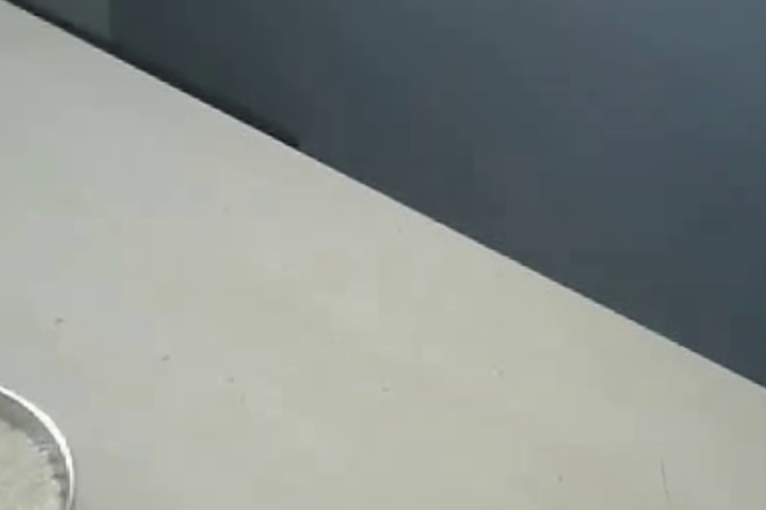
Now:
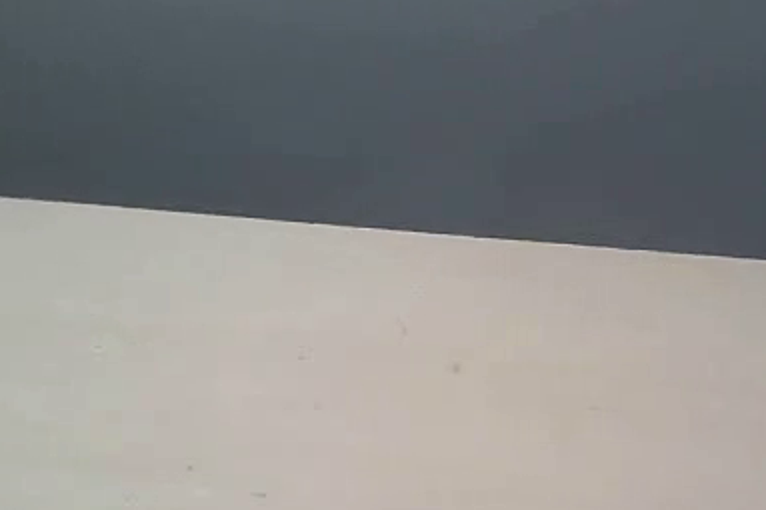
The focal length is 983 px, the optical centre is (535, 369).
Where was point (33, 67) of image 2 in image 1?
[410, 31]
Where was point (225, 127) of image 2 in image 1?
[557, 149]
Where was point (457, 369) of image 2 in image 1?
out of view
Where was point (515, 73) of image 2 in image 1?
out of view
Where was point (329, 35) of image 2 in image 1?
[693, 105]
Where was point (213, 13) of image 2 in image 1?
[593, 45]
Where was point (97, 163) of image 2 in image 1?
[428, 135]
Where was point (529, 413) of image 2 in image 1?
out of view
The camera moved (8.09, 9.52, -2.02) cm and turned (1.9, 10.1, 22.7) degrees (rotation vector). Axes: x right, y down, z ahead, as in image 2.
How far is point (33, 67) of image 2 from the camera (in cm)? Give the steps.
Same point in image 1: (410, 31)
Lens distortion: small
With the camera's turn undone = (410, 31) rotated by (-1.9, -10.1, -22.7) degrees = (113, 162)
Disparity in y = 162 − 67 = 95 px
Pixels from centre = 162 − 369 = -207 px
Depth = (focal length × move down − pixels from centre × move ahead) ÷ disparity = (983 × 9.52 − (-207) × (-2.02)) ÷ 95 = (9358.16 − 418.14) ÷ 95 = 8940.02 ÷ 95 = 94.1 cm
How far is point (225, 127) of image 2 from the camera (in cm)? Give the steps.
Same point in image 1: (557, 149)
Lens distortion: small
With the camera's turn undone = (557, 149) rotated by (-1.9, -10.1, -22.7) degrees = (306, 221)
Disparity in y = 221 − 127 = 94 px
Pixels from centre = 221 − 369 = -148 px
Depth = (focal length × move down − pixels from centre × move ahead) ÷ disparity = (983 × 9.52 − (-148) × (-2.02)) ÷ 94 = (9358.16 − 298.96) ÷ 94 = 9059.2 ÷ 94 = 96.4 cm
